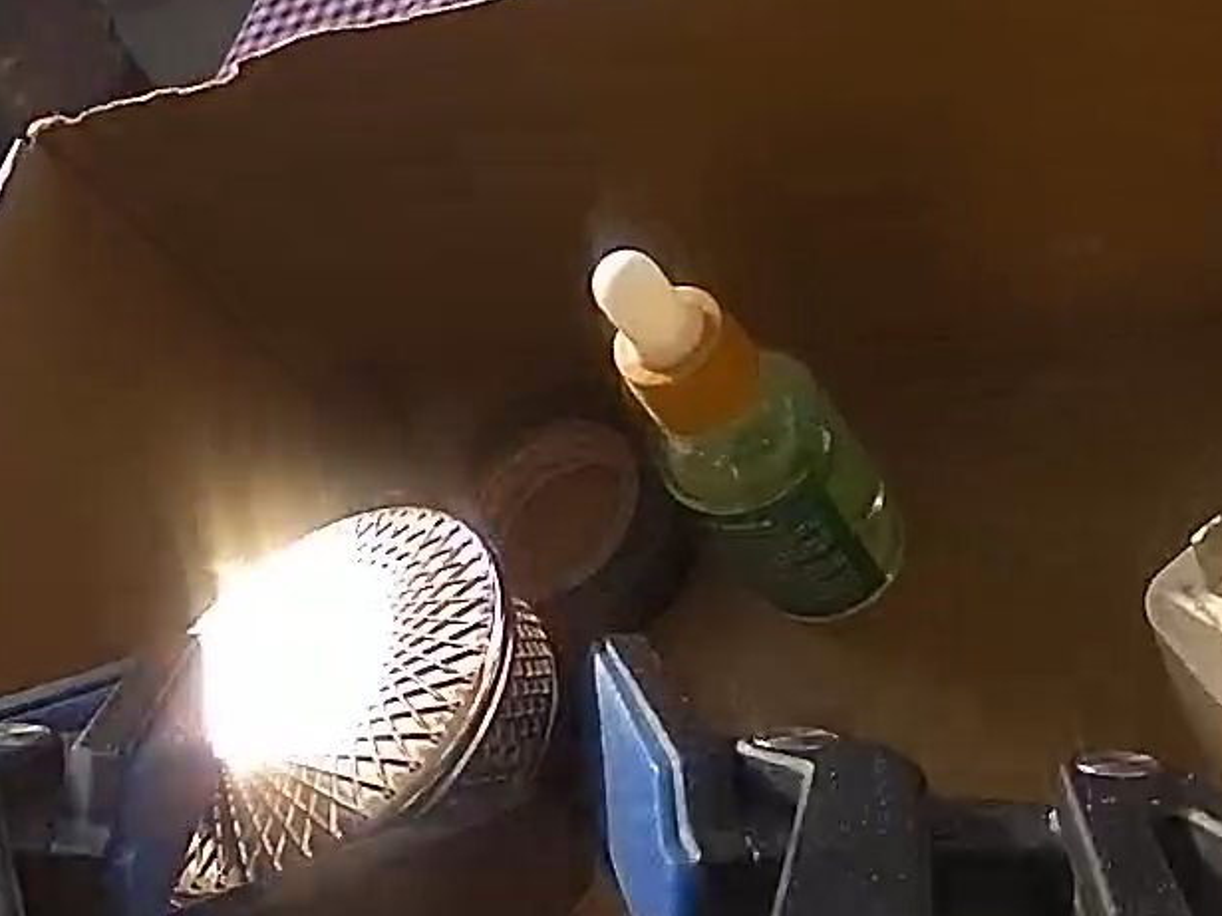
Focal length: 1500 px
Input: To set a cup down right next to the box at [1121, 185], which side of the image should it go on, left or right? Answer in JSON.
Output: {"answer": "right"}
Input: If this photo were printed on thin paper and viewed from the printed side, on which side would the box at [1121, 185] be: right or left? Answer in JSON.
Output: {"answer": "right"}
